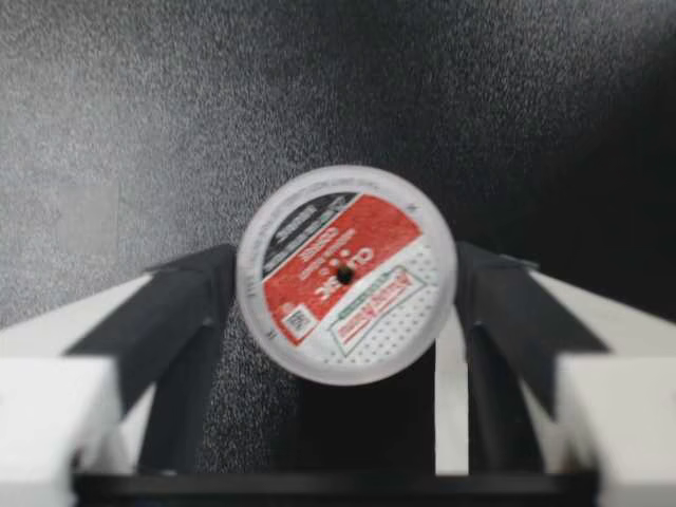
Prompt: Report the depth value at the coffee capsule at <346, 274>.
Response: Close to 120 mm.

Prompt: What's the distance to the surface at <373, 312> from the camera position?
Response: Close to 119 mm.

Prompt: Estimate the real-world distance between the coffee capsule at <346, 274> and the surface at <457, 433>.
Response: About 86 mm, straight-line.

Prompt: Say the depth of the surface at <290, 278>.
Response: About 121 mm.

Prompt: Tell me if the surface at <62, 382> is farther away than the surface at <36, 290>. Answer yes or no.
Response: no

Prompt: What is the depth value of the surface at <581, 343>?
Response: Approximately 72 mm.

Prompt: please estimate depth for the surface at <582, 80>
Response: Estimated at 193 mm.

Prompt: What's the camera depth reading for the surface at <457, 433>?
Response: Maybe 186 mm.

